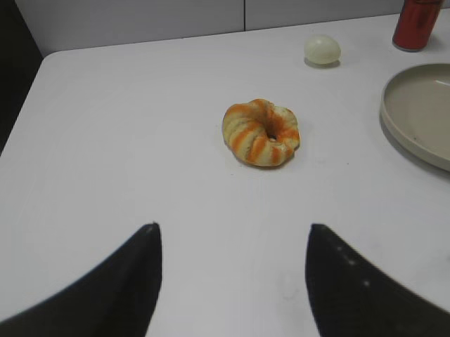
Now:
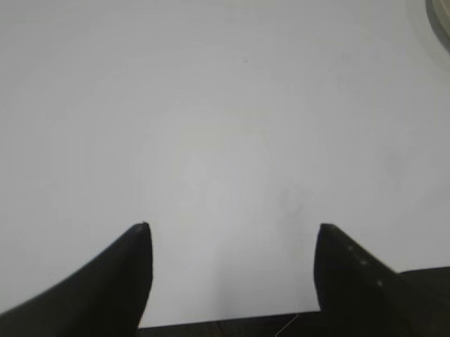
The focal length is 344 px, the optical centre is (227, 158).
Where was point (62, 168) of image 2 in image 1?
[76, 258]
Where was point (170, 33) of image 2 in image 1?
[176, 149]
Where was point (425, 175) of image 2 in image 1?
[399, 252]
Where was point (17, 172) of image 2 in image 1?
[35, 262]
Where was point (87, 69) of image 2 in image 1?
[107, 176]
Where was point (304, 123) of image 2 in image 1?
[289, 213]
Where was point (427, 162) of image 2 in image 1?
[398, 241]
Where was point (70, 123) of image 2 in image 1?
[88, 220]
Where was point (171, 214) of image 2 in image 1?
[175, 295]
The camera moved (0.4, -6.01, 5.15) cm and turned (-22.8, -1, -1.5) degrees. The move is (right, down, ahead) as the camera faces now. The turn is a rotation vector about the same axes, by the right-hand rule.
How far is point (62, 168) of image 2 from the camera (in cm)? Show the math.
Match in image 1: (76, 258)
Lens distortion: small
Corrected for the turn = (76, 258) rotated by (22.8, 1, 1.5) degrees = (87, 114)
Parallax in y = 114 - 168 = -54 px
Pixels from centre = 114 - 158 = -44 px
Depth = (focal length * move down - pixels from centre * move ahead) / parallax = (344 * (-6.01) - (-44) * 5.15) / (-54) = (-2067.44 - (-226.6)) / (-54) = -1840.84 / (-54) = 34.1 cm
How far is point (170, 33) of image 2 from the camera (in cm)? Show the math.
Match in image 1: (176, 149)
Lens distortion: small
Corrected for the turn = (176, 149) rotated by (22.8, 1, 1.5) degrees = (180, 1)
Parallax in y = 1 - 33 = -32 px
Pixels from centre = 1 - 158 = -157 px
Depth = (focal length * move down - pixels from centre * move ahead) / parallax = (344 * (-6.01) - (-157) * 5.15) / (-32) = (-2067.44 - (-808.55)) / (-32) = -1258.89 / (-32) = 39.3 cm
